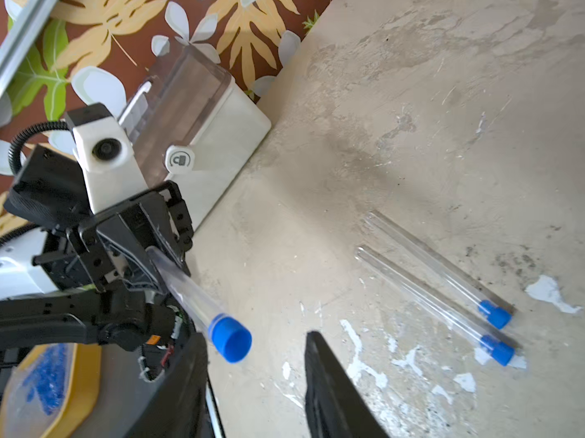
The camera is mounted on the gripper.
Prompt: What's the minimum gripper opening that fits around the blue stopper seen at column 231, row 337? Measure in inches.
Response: My estimate is 0.8 inches.

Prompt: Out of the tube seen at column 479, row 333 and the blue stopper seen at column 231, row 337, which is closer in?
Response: That would be the blue stopper.

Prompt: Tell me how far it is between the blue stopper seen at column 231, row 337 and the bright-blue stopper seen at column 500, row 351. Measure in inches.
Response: Approximately 9.6 inches.

